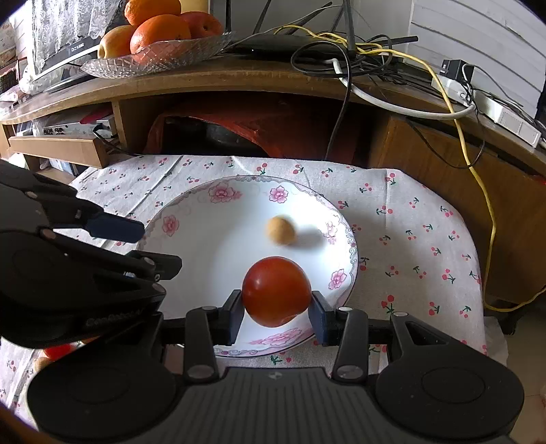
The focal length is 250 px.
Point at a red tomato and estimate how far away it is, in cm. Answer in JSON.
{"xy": [275, 286], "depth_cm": 12.5}
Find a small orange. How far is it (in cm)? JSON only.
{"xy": [175, 30], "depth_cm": 21.9}
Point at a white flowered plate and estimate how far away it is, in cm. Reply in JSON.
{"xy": [215, 224], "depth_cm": 24.5}
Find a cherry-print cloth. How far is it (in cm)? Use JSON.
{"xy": [418, 261], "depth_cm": 22.3}
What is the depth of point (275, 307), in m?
0.124
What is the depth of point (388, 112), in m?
0.261
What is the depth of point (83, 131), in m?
0.355
